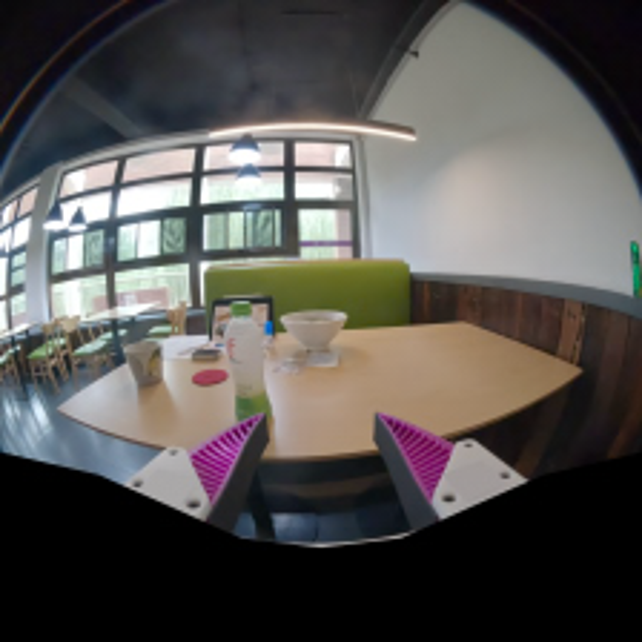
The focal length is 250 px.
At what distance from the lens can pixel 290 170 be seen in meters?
3.052

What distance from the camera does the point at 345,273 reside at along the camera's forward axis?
1515 millimetres

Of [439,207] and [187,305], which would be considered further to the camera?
[187,305]

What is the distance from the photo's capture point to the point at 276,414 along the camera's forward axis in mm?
396

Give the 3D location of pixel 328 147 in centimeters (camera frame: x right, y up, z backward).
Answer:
(10.3, 258.5, -311.3)

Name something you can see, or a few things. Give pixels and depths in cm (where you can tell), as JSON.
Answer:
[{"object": "green bench", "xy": [302, 288], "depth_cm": 150.1}, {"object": "green label", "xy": [253, 405], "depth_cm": 35.9}, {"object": "white bowl", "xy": [313, 331], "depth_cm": 67.4}, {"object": "white wall", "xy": [531, 173]}, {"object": "light wooden table", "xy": [388, 388], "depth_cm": 47.7}]

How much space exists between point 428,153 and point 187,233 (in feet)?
9.879

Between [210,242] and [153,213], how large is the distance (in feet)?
3.384

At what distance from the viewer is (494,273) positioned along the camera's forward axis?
109.8 centimetres

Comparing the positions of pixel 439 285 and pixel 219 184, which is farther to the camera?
pixel 219 184

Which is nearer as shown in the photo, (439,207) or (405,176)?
(439,207)

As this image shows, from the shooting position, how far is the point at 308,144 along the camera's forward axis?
3.035 m

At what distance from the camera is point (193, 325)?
2948 mm

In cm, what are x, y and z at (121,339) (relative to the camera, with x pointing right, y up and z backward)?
(-229.9, -22.6, -218.9)

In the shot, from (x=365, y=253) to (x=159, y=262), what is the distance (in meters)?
2.886

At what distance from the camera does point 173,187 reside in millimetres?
2682

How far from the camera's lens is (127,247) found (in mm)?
2663

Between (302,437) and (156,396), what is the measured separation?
1.084 feet
